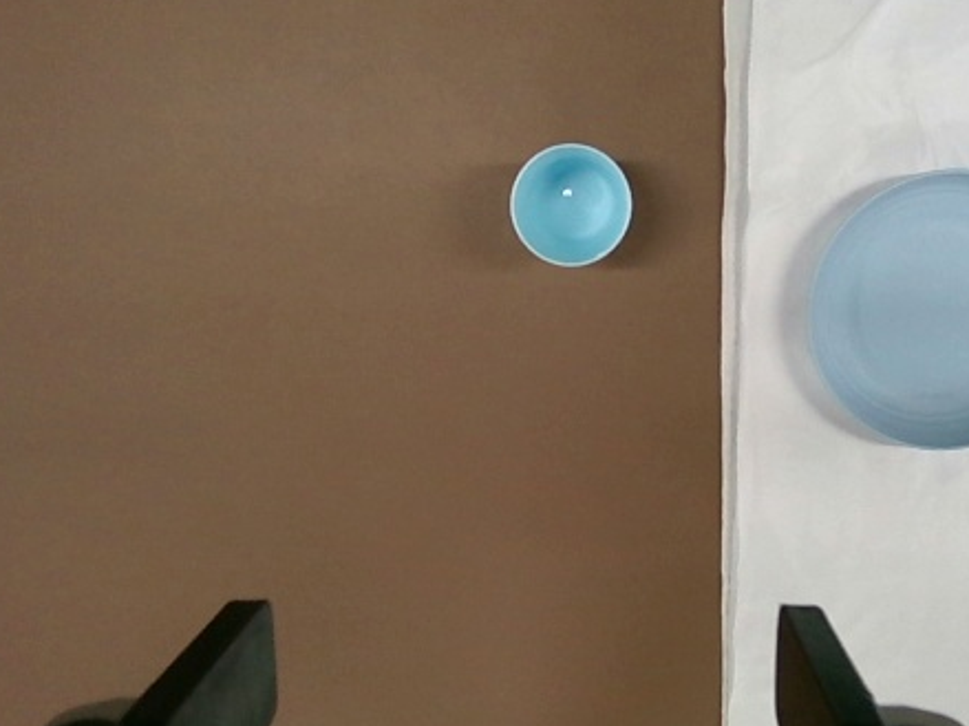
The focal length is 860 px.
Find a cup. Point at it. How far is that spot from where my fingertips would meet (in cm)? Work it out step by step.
Where the fingertips would meet: pixel (524, 655), depth ~ 16.4 cm
Cup: pixel (572, 206), depth ~ 61.2 cm
Forward = object depth - fingertip depth = 61.2 - 16.4 = 44.8 cm
Right of the fingertips ~ 0.6 cm
Down from the fingertips ~ -15.2 cm
Distance = sqrt(forward**2 + right**2 + down**2) = sqrt(44.8**2 + 0.6**2 + (-15.2)**2) = 47.3 cm
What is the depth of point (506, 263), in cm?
63.1
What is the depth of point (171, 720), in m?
0.115
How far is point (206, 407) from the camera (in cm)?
65.5
